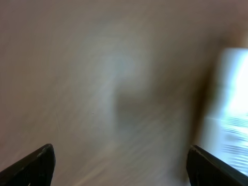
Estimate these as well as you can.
Laterally, the blurred white packet at column 245, row 108 lies away from the gripper tips by 121 mm to the right.
The depth of the blurred white packet at column 245, row 108 is 160 mm.
